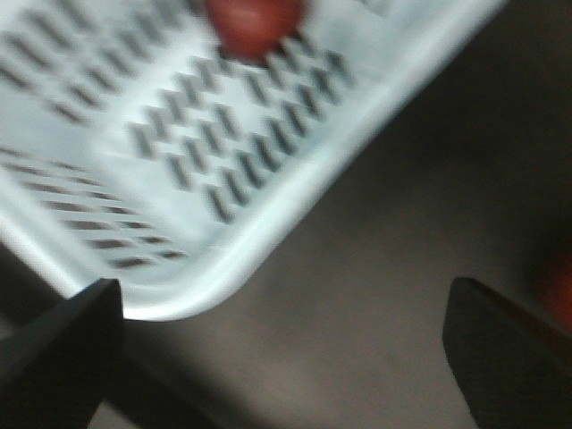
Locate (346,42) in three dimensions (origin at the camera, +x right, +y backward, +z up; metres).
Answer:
(0.049, -0.360, 0.127)

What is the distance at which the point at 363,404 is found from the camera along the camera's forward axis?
33.9 centimetres

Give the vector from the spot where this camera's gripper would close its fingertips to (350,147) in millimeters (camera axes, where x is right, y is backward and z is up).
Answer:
(32, -100, 56)

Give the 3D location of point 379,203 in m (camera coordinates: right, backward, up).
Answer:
(0.076, -0.361, -0.003)

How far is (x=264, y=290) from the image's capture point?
349 mm

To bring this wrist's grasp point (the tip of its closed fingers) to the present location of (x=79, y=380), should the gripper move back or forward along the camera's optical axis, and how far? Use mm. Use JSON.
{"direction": "back", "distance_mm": 28}

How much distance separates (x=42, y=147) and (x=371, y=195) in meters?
0.240

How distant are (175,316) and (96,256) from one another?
51mm

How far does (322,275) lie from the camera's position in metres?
0.352

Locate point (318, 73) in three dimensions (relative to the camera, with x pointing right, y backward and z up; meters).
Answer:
(0.026, -0.360, 0.102)

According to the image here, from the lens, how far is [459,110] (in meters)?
0.373

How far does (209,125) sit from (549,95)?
28.4cm

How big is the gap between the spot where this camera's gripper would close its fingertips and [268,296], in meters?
0.234

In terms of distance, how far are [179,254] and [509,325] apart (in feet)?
0.782

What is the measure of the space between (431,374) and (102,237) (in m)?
0.260

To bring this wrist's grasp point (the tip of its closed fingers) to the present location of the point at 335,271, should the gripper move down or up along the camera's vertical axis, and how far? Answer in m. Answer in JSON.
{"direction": "down", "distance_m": 0.027}

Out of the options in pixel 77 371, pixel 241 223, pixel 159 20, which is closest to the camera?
pixel 77 371

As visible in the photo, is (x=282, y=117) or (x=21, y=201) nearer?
(x=21, y=201)

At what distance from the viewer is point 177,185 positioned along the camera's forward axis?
1.130 feet

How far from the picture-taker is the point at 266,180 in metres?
0.347

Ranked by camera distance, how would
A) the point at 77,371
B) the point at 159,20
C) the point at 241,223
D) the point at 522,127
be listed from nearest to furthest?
the point at 77,371, the point at 241,223, the point at 159,20, the point at 522,127

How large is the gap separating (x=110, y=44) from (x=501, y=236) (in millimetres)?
325

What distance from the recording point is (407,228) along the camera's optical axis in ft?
1.174

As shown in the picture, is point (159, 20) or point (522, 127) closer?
point (159, 20)

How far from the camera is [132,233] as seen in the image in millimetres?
275

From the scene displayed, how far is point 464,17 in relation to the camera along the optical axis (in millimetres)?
231

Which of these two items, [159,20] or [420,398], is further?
[420,398]
